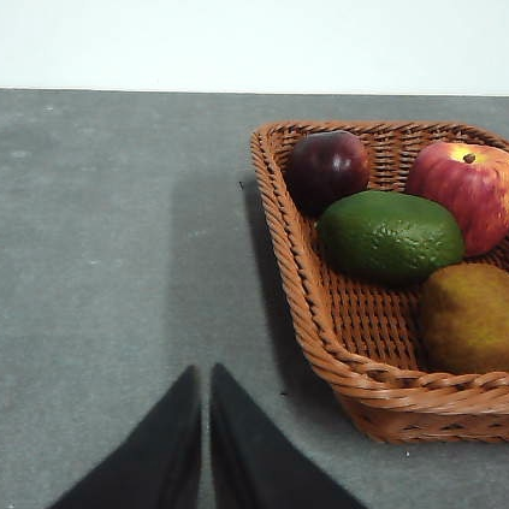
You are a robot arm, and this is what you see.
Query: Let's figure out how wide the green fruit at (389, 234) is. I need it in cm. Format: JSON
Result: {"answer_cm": 5.7}
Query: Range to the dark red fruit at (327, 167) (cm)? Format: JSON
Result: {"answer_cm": 38.5}
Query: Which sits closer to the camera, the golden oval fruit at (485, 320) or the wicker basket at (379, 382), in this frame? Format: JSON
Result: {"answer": "wicker basket"}
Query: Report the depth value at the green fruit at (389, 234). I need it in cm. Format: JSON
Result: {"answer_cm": 31.7}
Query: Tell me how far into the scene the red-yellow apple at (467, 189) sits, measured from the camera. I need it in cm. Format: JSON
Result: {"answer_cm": 33.7}
